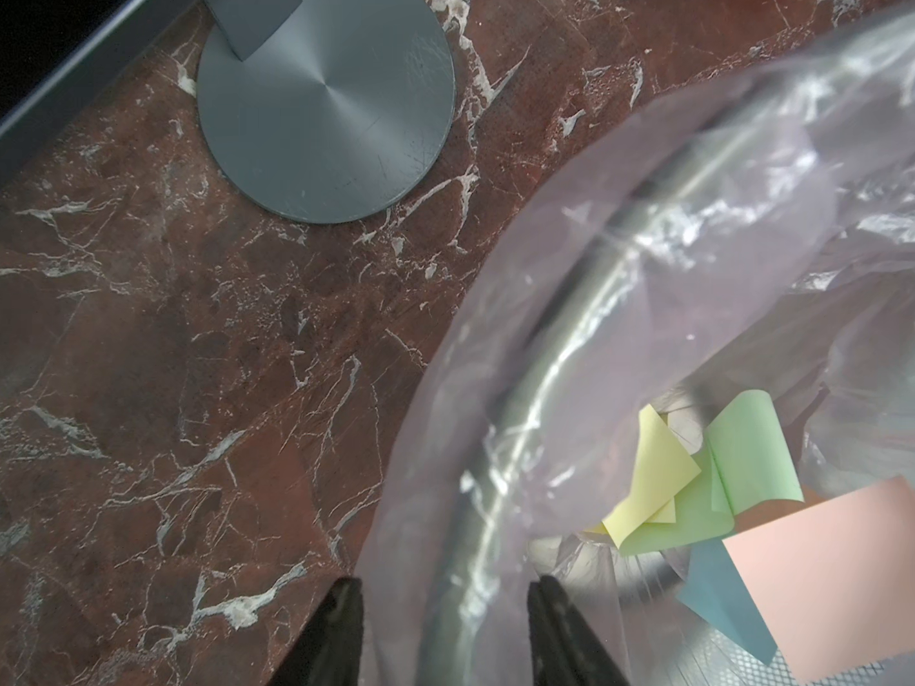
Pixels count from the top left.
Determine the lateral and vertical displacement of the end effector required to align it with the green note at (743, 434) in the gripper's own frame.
right by 6.0 in; down by 1.8 in
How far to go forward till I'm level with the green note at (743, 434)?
about 4.5 in
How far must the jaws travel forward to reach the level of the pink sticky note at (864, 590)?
about 1.9 in
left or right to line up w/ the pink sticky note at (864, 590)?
right
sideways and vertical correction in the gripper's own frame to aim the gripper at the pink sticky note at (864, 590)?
right by 6.5 in; down by 2.7 in
